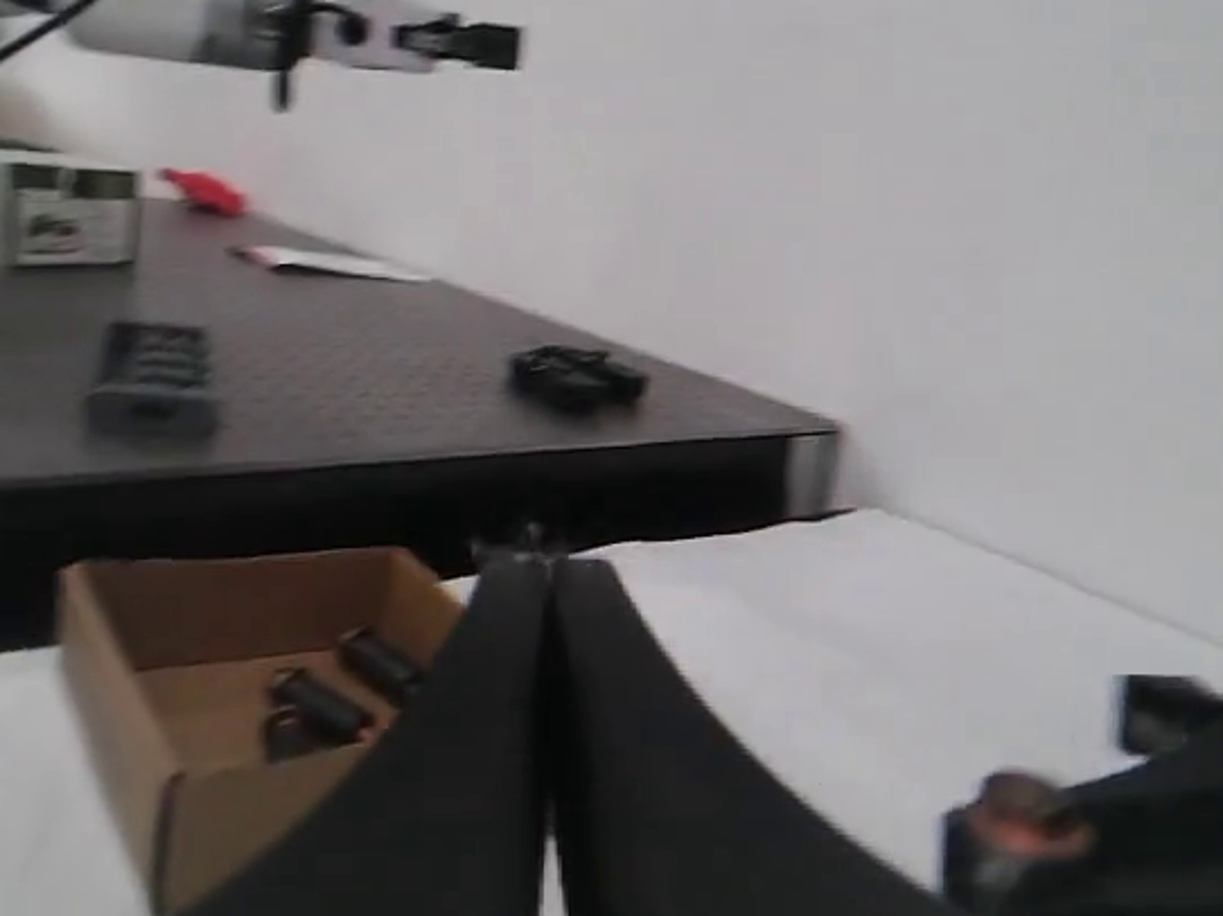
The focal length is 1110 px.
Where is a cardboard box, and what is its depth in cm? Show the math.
Location: (3, 206)
Edges: (29, 265), (39, 155)
Span in the image = √((39 − 29)² + (265 − 155)²) = 110 px
True span ≈ 9.8 cm
Distance from the camera = focal length × true span / span in the image = 1110 × 9.8 / 110 = 98.9 cm
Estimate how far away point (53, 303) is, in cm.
88.3
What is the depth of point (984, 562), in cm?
81.6
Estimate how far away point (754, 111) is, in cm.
100.9
